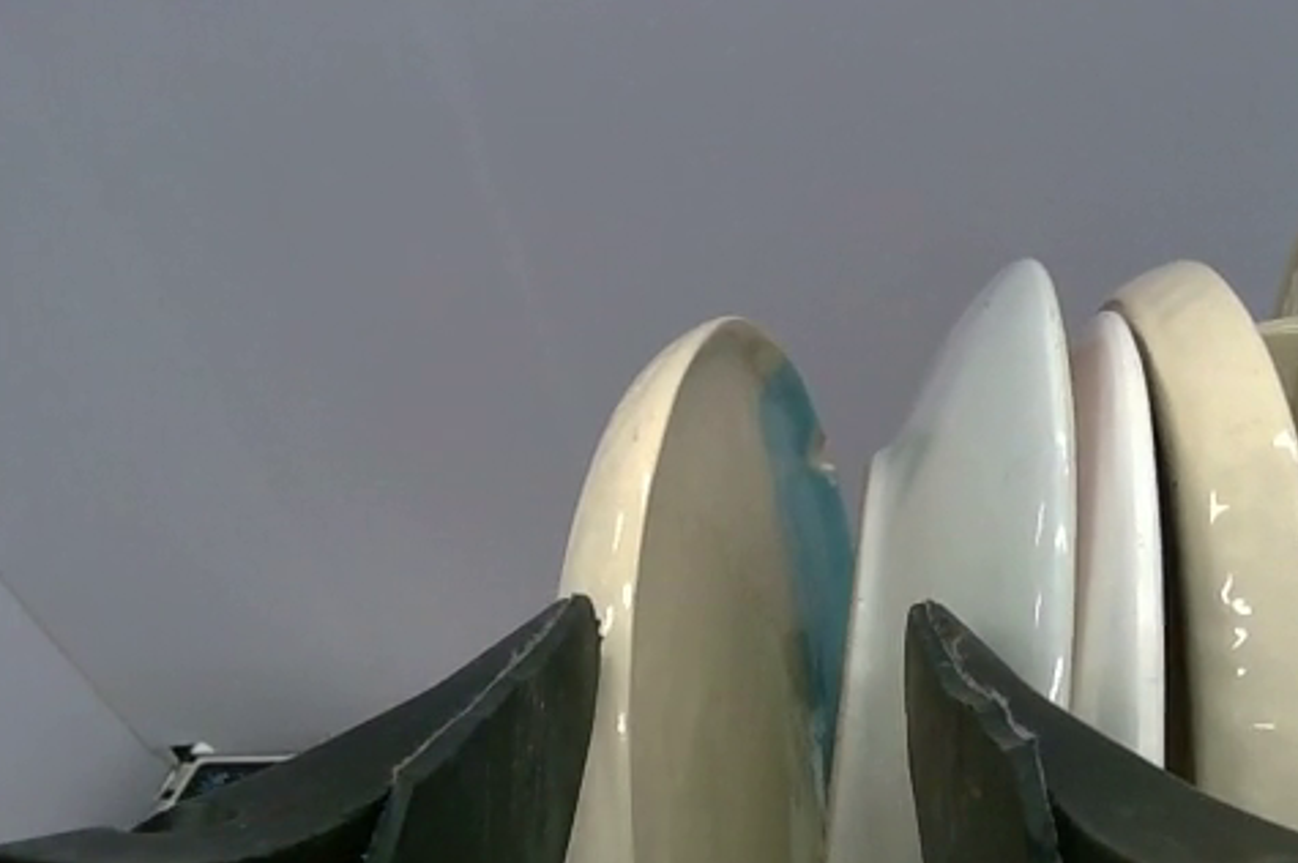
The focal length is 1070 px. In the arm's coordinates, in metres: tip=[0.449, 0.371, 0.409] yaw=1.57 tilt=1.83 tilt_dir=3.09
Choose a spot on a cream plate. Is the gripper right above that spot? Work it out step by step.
Cream plate: pixel (1263, 678)
Going straight down, the gripper lands at: (815, 843)
Gap right in the image ≈ 0.065 m
Gap up in the image ≈ -0.014 m (measured in the arm's xy plane; from this camera angle, the point appears above the landing spot)
Image right, in the arm's axes = (cos(yaw), sin(yaw)) = (cos(1.57), sin(1.57)) = (0.001, 1.000)
Image up, in the arm's axes = (-sin(yaw), cos(yaw)) = (-1.000, 0.001)
Move = gap right × image right + gap up × image up = 0.065 × (0.001, 1.000) + (-0.014) × (-1.000, 0.001) = (0.014, 0.065) m
Target = tip + move = (0.449, 0.371) + (0.014, 0.065) = (0.463, 0.436) m
Length of the move = √(0.014² + 0.065²) = 0.066 m
Lined up (within 0.02 m)? 0.066 ≥ 0.02, so no
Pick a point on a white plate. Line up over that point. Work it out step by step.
White plate: pixel (692, 801)
Going straight down, the gripper lands at: (815, 843)
Gap right in the image ≈ -0.019 m
Gap up in the image ≈ 0.005 m
Image right, in the arm's axes = (cos(yaw), sin(yaw)) = (cos(1.57), sin(1.57)) = (0.001, 1.000)
Image up, in the arm's axes = (-sin(yaw), cos(yaw)) = (-1.000, 0.001)
Move = gap right × image right + gap up × image up = -0.019 × (0.001, 1.000) + 0.005 × (-1.000, 0.001) = (-0.005, -0.019) m
Target = tip + move = (0.449, 0.371) + (-0.005, -0.019) = (0.444, 0.352) m
Length of the move = √((-0.005)² + (-0.019)²) = 0.01965 m
Lined up before moving (within 0.02 m)? 0.01965 < 0.02, so yes
